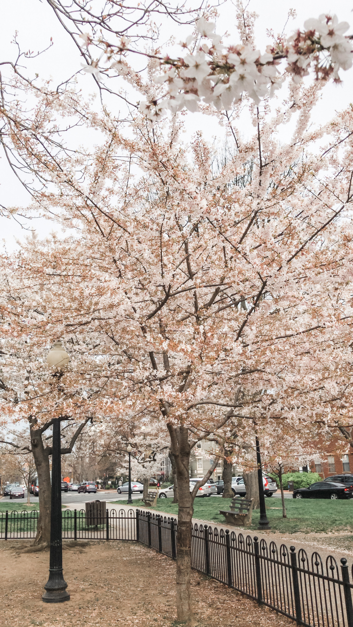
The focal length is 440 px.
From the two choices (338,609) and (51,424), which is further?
(51,424)

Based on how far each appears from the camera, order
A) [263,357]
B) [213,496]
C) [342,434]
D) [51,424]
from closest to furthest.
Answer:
[263,357]
[342,434]
[51,424]
[213,496]

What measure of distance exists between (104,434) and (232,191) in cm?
967

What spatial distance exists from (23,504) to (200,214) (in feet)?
94.7

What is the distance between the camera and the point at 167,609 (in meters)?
6.41

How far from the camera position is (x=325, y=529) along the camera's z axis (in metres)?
13.4

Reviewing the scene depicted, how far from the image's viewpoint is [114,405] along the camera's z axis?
5.38 m

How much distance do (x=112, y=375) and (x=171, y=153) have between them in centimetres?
336

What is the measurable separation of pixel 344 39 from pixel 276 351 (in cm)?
431

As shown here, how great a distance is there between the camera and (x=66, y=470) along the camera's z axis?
72125 mm

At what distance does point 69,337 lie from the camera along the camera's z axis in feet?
24.0

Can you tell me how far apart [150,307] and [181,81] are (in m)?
5.23

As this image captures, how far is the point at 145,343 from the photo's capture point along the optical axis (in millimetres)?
6230

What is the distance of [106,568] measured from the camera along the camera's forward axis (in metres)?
9.24

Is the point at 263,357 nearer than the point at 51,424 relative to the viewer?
Yes

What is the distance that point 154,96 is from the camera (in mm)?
4426

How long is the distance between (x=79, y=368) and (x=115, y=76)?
5114 millimetres

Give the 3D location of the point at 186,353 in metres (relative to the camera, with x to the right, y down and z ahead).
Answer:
(0.11, 0.46, 5.14)

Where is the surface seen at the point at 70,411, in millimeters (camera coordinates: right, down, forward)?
(-1535, 1430, 6469)

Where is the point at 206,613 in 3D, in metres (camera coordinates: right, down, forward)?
(0.42, 4.22, 6.26)

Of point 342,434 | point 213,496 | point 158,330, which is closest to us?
point 158,330

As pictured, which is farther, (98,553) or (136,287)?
(98,553)

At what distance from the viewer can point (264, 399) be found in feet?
23.6
